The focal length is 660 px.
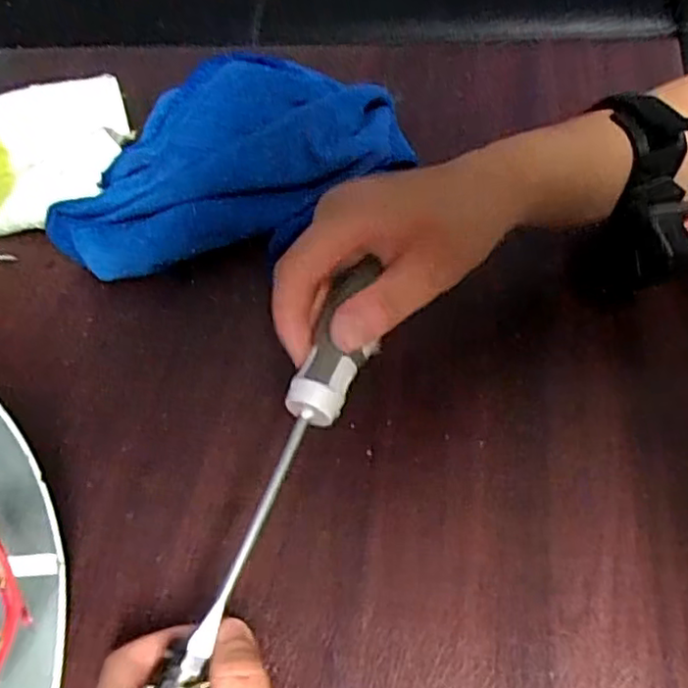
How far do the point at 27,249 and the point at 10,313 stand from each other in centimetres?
5.9

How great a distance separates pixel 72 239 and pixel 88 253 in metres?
0.013

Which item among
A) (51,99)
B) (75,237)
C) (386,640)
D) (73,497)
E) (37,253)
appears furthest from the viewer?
(51,99)

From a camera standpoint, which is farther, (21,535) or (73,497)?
(73,497)

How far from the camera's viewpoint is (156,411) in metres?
0.357

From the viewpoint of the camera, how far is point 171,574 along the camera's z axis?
0.301m

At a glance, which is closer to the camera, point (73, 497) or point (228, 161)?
point (73, 497)

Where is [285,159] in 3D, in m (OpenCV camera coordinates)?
(-0.037, -0.116, 0.413)

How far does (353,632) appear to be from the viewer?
0.277 metres

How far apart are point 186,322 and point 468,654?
0.769 feet

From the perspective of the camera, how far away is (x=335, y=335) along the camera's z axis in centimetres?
26.2

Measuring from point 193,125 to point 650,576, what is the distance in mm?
353

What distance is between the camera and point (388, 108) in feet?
1.486

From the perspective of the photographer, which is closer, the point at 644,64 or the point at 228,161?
the point at 228,161

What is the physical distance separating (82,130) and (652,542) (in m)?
0.457

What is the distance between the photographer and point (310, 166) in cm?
41.0

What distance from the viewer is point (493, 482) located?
311 mm

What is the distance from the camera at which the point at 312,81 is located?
445 millimetres

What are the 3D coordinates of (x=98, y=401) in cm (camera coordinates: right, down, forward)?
(-13.6, 3.2, 36.4)

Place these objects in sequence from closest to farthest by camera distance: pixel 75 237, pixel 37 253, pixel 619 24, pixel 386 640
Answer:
pixel 386 640
pixel 75 237
pixel 37 253
pixel 619 24

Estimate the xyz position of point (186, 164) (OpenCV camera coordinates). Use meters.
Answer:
(-0.097, -0.111, 0.404)

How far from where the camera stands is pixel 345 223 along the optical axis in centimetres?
27.0

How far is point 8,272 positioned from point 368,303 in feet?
0.973
